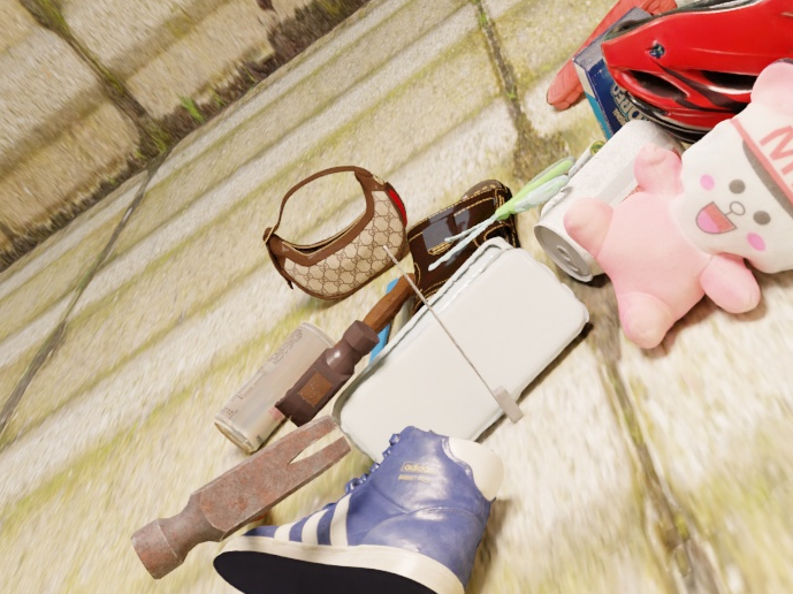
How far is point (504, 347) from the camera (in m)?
0.789
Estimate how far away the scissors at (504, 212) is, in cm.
93.0
